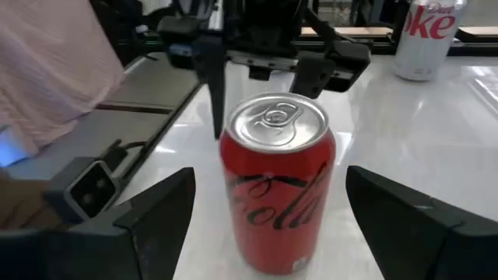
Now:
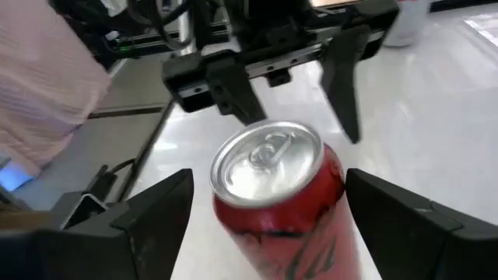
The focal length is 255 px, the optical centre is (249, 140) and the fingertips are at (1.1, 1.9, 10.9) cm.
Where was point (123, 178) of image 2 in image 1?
[133, 156]
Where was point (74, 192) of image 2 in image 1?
[85, 157]
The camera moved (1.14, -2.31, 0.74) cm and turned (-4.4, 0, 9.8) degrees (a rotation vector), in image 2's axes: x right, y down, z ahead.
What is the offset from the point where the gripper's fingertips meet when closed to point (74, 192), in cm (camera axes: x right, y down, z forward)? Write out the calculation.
In image 1: (85, 157)
Lens distortion: small
Without the rotation = (85, 157) rotated by (4.4, 0, -9.8) degrees = (90, 165)
Shift in y = 165 - 192 = -27 px
Pixels from centre = 165 - 140 = 25 px
Depth = (focal length × move down - pixels from centre × move ahead) / shift = (255 × (-2.31) - 25 × 0.74) / (-27) = (-589.05 - 18.5) / (-27) = -607.55 / (-27) = 22.5 cm
Right of the camera ≈ -15.6 cm
Down from the camera ≈ 4.7 cm
From the fingertips = (right, down, depth) - fingertips = (-15.6, 4.7, 22.5) - (1.1, 1.9, 10.9) = (-16.7, 2.8, 11.6) cm
Would closing now pinch that exact spot? no
